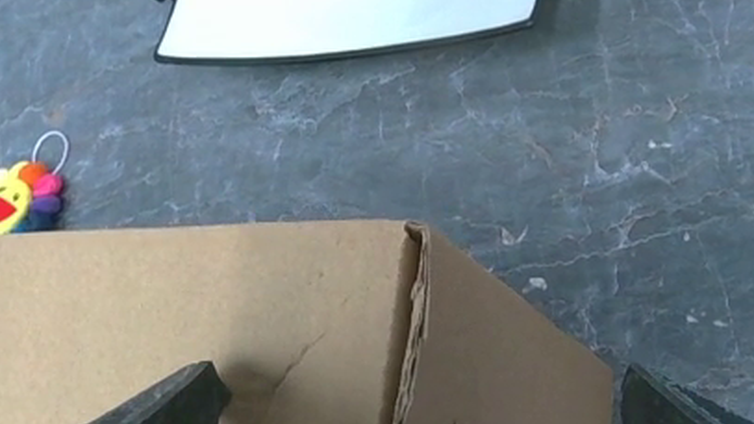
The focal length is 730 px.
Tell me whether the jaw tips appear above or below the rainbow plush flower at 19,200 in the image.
Below
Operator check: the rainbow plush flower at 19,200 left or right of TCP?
Left
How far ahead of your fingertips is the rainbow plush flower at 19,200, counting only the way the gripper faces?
Around 24.6 centimeters
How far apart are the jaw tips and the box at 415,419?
Around 1.2 centimeters
